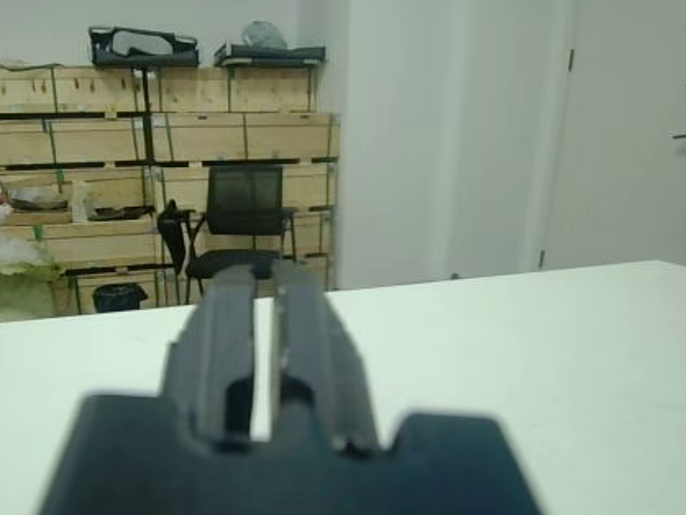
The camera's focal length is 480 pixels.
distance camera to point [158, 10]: 2.9 meters
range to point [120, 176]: 2.6 meters
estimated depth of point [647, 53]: 2.6 meters
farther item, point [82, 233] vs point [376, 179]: point [376, 179]
